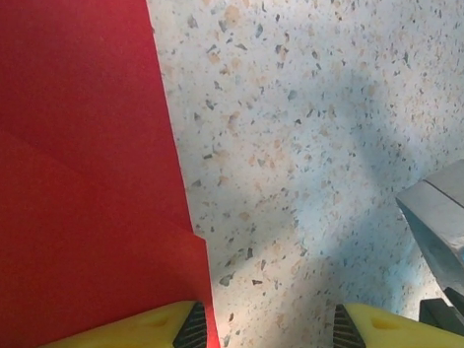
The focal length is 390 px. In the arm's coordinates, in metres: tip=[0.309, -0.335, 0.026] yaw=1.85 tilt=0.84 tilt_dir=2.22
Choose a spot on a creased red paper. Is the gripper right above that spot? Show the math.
Creased red paper: pixel (47, 140)
Spot straight below the gripper: (226, 297)
Error right in the picture ≈ -0.041 m
Error up in the picture ≈ 0.046 m
Picture right, in the arm's axes = (cos(yaw), sin(yaw)) = (cos(1.85), sin(1.85)) = (-0.276, 0.961)
Picture up, in the arm's axes = (-sin(yaw), cos(yaw)) = (-0.961, -0.276)
Move = error right × picture right + error up × picture up = -0.041 × (-0.276, 0.961) + 0.046 × (-0.961, -0.276) = (-0.033, -0.052) m
Target = tip + move = (0.309, -0.335) + (-0.033, -0.052) = (0.276, -0.387) m
Length of the move = √((-0.033)² + (-0.052)²) = 0.062 m
Lined up (within 0.02 m)? 0.062 ≥ 0.02, so no
